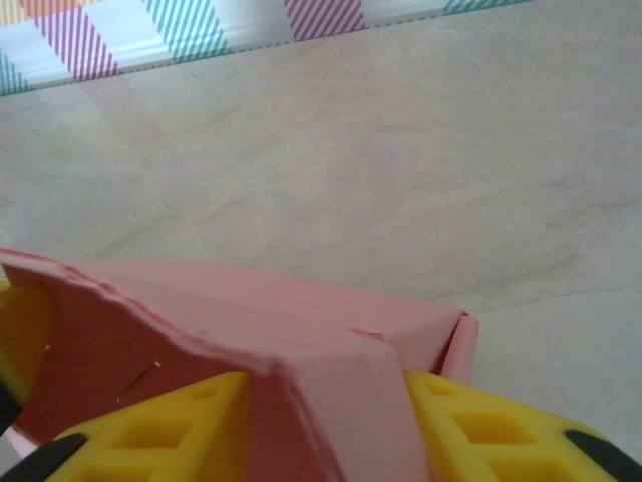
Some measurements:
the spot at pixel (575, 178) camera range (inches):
9.2
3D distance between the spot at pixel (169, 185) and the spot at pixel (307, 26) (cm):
27.2
